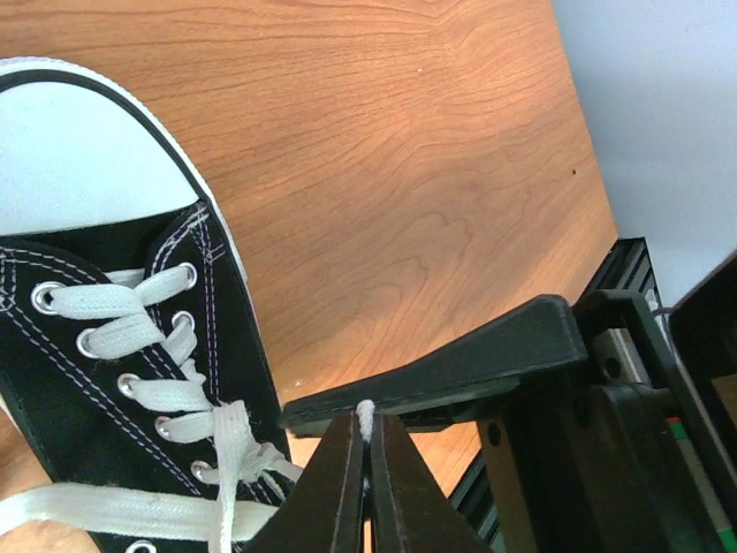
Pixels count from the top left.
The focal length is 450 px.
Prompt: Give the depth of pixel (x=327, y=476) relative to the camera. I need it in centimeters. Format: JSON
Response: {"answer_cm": 6.7}

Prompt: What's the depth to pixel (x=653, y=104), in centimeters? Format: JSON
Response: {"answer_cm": 52.5}

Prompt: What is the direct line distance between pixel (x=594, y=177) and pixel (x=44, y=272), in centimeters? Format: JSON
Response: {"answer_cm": 53.2}

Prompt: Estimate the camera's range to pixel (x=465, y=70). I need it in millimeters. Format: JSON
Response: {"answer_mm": 350}

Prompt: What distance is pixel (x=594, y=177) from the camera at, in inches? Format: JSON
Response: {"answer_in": 20.0}

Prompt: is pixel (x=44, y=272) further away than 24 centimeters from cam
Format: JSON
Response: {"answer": false}

